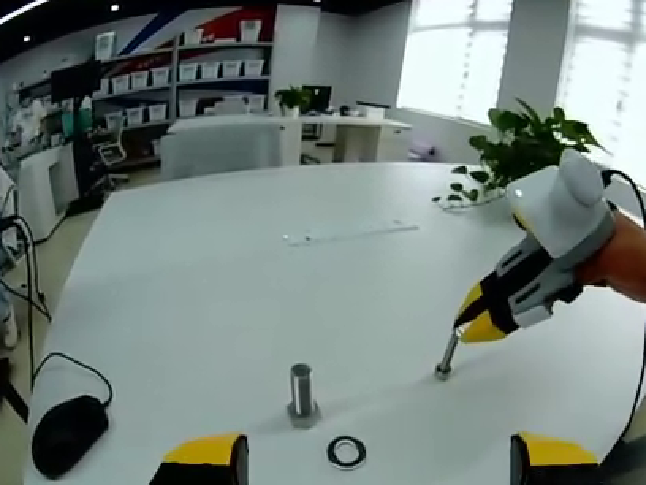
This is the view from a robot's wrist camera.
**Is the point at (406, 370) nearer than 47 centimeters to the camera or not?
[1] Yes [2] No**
[1]

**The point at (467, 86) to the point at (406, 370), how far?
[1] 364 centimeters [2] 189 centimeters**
[1]

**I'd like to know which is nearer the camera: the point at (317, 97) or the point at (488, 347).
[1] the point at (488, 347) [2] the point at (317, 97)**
[1]

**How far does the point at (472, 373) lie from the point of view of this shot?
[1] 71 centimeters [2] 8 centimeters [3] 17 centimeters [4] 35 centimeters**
[4]

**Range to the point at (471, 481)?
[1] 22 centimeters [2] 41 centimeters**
[1]

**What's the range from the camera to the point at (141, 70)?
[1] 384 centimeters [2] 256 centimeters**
[1]

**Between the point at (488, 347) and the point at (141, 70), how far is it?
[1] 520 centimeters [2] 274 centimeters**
[1]

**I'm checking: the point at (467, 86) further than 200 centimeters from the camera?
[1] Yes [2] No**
[1]

